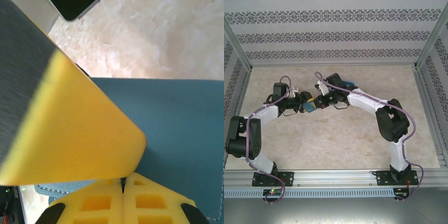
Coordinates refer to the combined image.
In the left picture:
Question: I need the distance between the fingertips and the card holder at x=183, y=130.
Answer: 1.6 in

